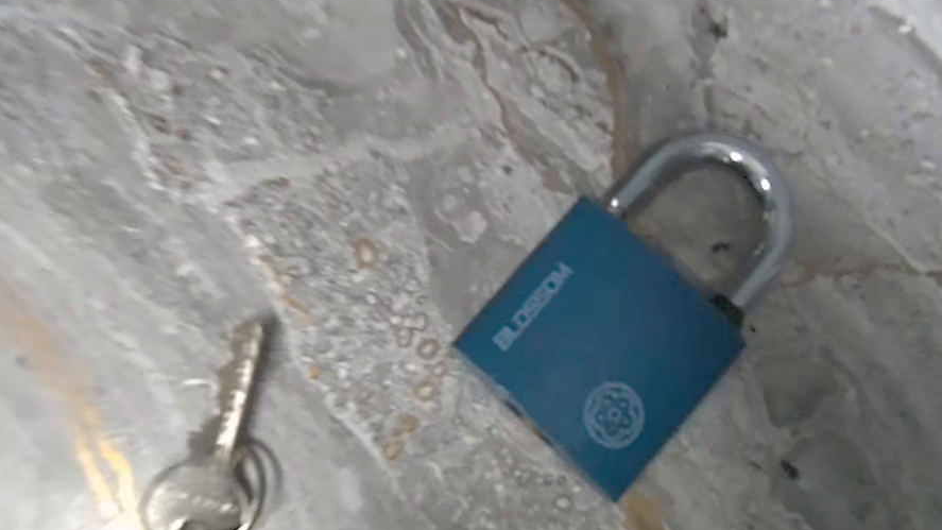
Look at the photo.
Measure the blue metal padlock @ column 604, row 346 for me, longest side. -> 0.063 m
please estimate depth for the key @ column 201, row 506 -> 0.133 m
Before I pick it up, is the blue metal padlock @ column 604, row 346 wider than 0.01 m? Write 1 for yes and 0 for no. -> 1
Give the 3D distance separating the blue metal padlock @ column 604, row 346 and the key @ column 201, row 506. -> 0.078 m
